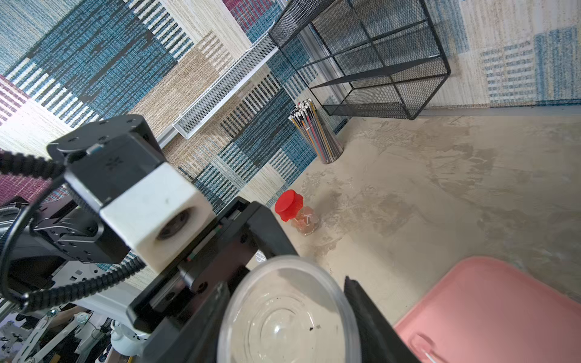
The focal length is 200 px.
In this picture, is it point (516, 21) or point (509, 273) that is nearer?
point (509, 273)

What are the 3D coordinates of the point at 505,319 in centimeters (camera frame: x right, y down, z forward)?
(23.8, 14.2, 22.2)

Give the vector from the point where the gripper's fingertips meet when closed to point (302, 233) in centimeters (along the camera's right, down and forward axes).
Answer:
(3.9, 8.1, 43.6)

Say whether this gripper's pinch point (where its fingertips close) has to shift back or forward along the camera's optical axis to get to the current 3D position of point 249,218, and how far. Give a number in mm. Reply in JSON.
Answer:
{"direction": "forward", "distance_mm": 60}

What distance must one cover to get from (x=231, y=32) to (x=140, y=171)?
27.53 inches

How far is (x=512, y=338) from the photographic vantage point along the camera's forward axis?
8.30 inches

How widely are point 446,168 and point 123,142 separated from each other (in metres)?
0.476

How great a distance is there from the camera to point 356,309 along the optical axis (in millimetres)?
77

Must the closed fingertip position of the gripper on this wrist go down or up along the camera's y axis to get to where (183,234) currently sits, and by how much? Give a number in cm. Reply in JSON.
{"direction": "up", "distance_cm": 2.6}

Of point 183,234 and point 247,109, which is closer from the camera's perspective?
point 183,234

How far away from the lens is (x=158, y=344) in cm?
10.7

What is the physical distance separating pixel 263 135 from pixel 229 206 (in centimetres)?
60.7

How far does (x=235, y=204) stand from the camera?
166mm

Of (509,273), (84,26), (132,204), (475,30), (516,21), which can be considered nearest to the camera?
(132,204)

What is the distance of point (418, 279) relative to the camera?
300 mm

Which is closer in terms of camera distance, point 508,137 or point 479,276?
point 479,276

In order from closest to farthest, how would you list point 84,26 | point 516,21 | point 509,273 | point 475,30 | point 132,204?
point 132,204 → point 509,273 → point 516,21 → point 475,30 → point 84,26

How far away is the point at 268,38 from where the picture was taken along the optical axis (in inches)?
24.86

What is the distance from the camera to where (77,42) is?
51.7 centimetres

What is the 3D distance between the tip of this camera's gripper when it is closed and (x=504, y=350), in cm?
27.5

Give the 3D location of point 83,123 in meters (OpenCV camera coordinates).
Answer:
(-0.564, -0.145, 0.563)

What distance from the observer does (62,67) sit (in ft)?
1.702

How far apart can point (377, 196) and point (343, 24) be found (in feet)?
1.463

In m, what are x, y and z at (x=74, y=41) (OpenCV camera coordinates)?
(-0.539, -0.326, 0.514)

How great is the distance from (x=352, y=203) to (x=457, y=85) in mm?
333

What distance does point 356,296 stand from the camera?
0.082m

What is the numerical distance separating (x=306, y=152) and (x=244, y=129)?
25.6 cm
